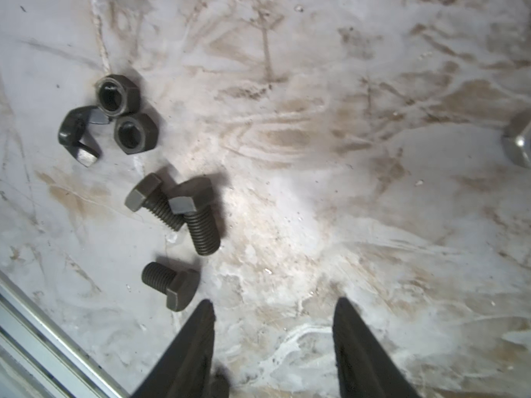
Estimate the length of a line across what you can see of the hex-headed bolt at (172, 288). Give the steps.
Actual size ≈ 3.5 cm
Opposite edges: (142, 281), (195, 293)
Size in pixels = √((195 − 142)² + (293 − 281)²) = 54 px
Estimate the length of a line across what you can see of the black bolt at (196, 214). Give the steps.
Actual size ≈ 4.2 cm
Opposite edges: (186, 182), (210, 254)
Size in pixels = √((210 − 186)² + (254 − 182)²) = 76 px
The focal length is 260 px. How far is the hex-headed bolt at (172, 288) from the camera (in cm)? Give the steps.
Distance = focal length × actual size ÷ size in pixels = 260 × 3.5 ÷ 54 = 16.9 cm
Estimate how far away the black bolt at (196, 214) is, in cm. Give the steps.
Distance = focal length × actual size ÷ size in pixels = 260 × 4.2 ÷ 76 = 14.4 cm
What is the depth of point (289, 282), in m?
0.163
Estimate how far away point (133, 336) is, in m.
0.198
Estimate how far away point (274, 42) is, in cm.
13.5
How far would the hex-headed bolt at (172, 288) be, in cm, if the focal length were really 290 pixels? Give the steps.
Distance = focal length × actual size ÷ size in pixels = 290 × 3.5 ÷ 54 = 18.8 cm
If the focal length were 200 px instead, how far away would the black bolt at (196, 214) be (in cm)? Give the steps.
Distance = focal length × actual size ÷ size in pixels = 200 × 4.2 ÷ 76 = 11.1 cm
